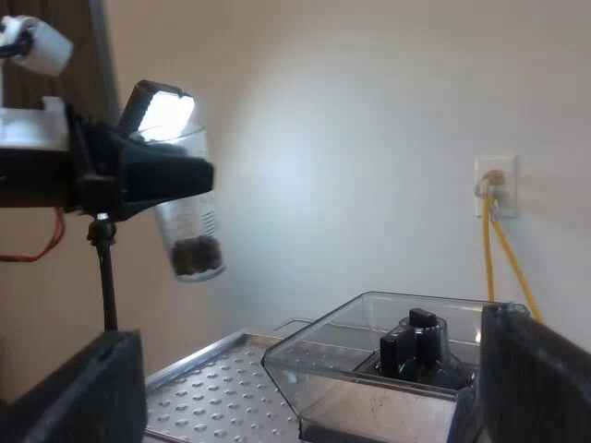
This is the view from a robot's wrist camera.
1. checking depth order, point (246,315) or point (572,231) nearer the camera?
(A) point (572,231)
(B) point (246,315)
(A)
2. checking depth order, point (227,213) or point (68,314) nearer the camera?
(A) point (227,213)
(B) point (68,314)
(A)
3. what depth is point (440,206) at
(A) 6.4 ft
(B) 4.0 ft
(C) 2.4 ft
(B)
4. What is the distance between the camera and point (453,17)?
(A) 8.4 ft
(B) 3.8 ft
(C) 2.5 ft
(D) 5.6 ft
(B)
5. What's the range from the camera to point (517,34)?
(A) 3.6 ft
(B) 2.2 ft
(A)
